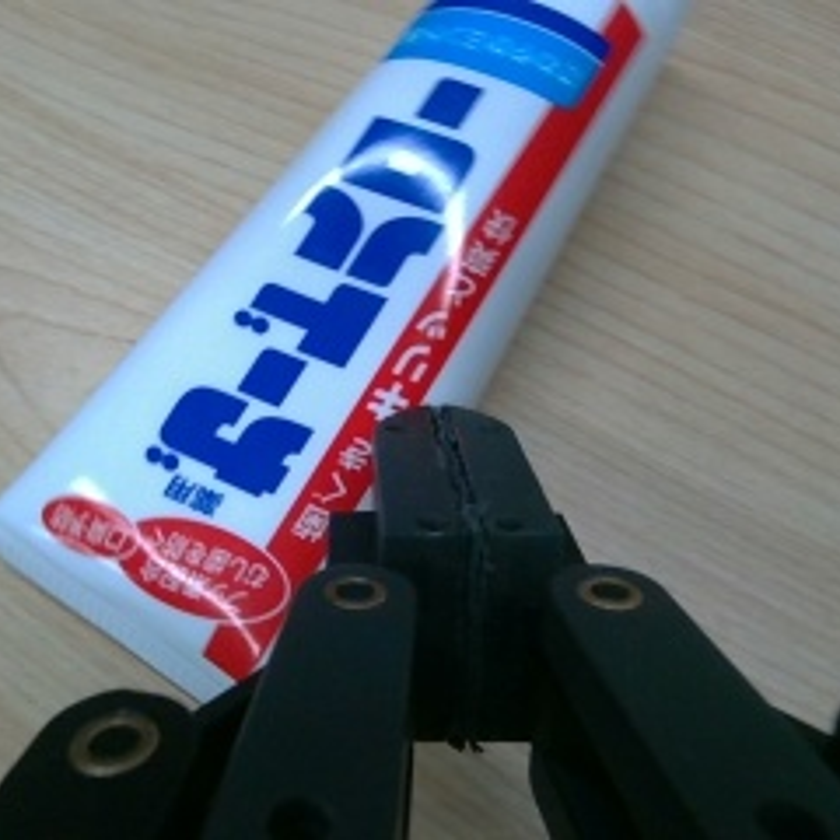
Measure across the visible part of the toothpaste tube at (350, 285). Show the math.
Physical size ≈ 4.7 cm
Opposite edges: (260, 206), (475, 396)
Size in the image = sqrt((475 - 260)^2 + (396 - 206)^2) = 287 px
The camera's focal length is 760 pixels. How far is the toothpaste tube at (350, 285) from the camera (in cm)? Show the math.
Depth = focal length * physical size / size in the image = 760 * 4.7 / 287 = 12.4 cm
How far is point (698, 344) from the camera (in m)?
0.133
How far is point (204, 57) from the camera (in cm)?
16.2
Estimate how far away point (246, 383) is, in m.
0.115
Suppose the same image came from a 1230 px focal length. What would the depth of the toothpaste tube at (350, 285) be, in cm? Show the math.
Depth = focal length * physical size / size in the image = 1230 * 4.7 / 287 = 20.1 cm
